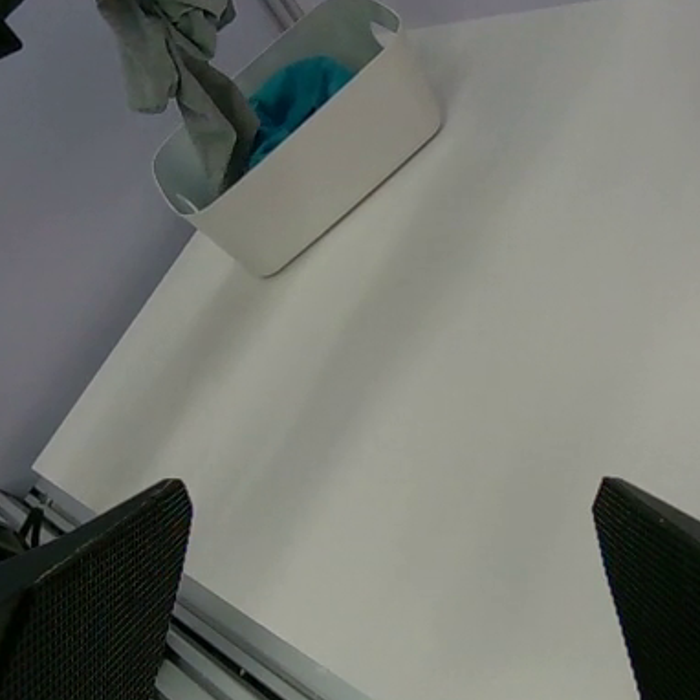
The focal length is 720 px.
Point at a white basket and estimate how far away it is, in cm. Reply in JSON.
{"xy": [371, 129], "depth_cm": 70.9}
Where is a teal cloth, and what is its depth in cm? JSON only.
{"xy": [292, 96], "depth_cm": 79.0}
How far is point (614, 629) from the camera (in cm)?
41.7
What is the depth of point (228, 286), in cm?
81.6
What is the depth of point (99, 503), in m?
0.732
